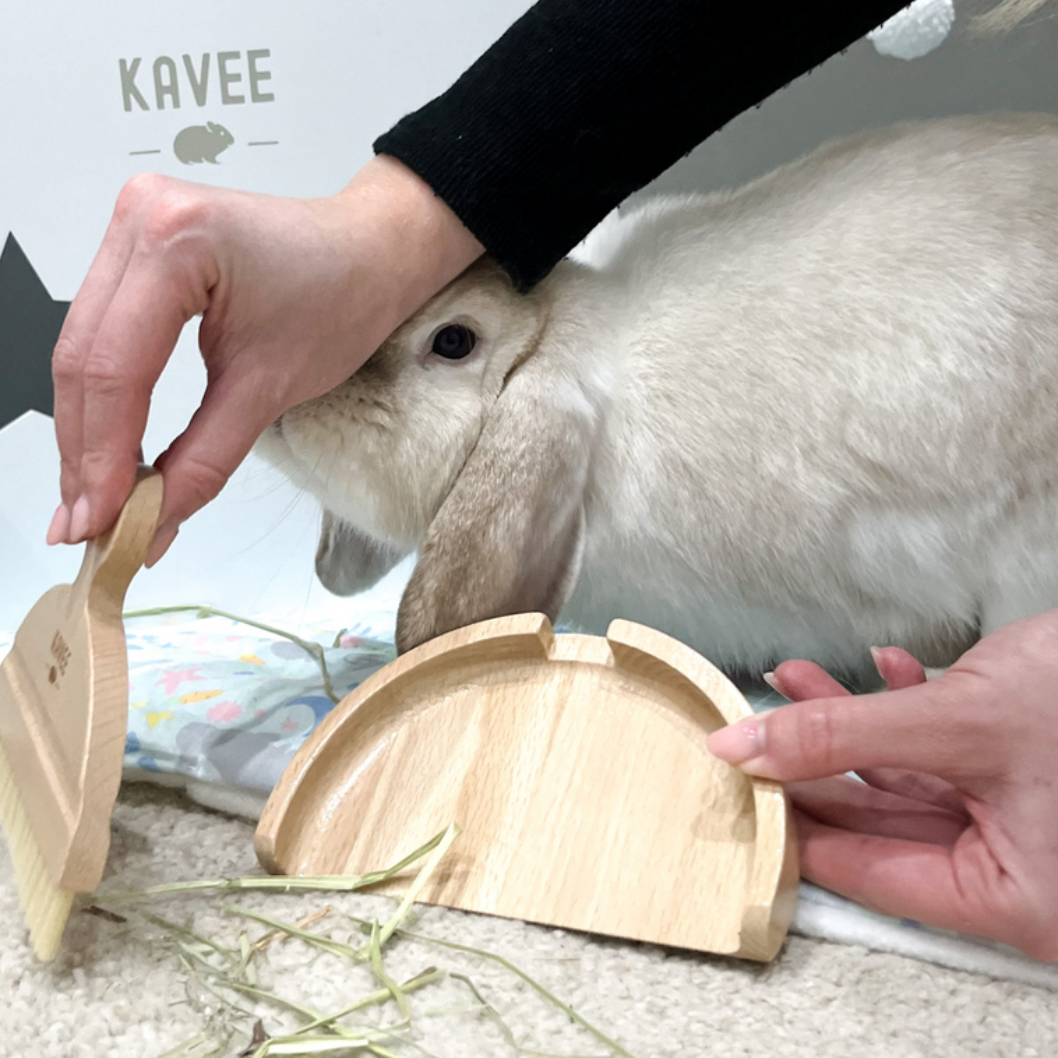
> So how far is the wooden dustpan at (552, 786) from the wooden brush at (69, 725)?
13.9 cm
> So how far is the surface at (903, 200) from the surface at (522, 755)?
22.2 cm
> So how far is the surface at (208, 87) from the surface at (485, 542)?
24.1 cm
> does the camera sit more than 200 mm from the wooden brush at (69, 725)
yes
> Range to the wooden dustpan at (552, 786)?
49.2 cm
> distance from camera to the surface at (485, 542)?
54.6 cm
